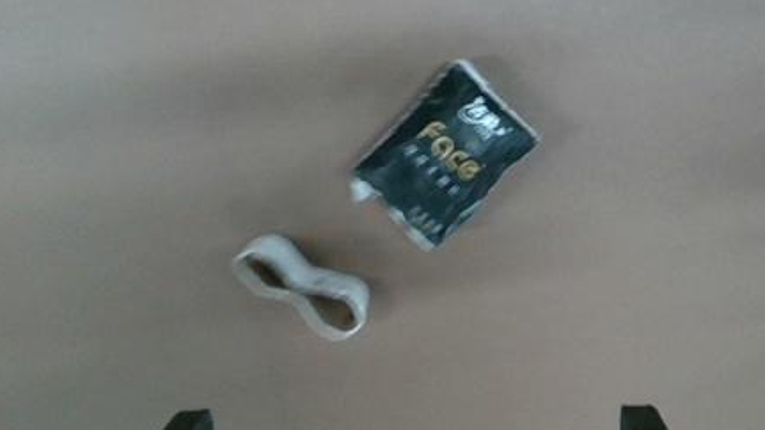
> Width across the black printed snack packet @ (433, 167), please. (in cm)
About 5.4 cm.
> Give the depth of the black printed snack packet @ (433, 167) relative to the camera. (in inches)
About 12.9 in.
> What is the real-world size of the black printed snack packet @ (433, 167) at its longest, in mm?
About 77 mm.
